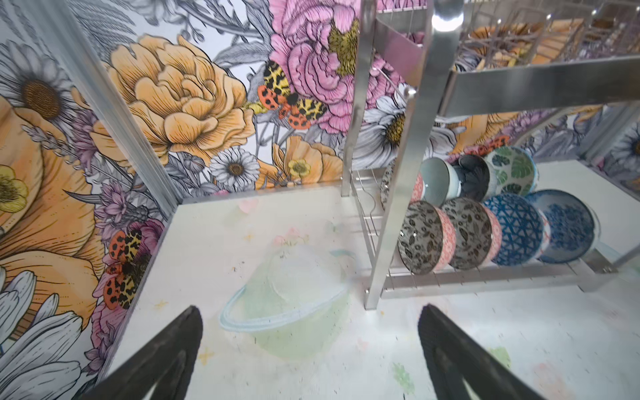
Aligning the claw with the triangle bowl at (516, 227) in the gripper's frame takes 34.2 cm to the right and 12.6 cm down.
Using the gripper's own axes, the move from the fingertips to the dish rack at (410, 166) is 9.0 cm to the right, 1.8 cm up and 12.5 cm forward.
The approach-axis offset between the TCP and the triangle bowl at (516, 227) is 24.2 cm.
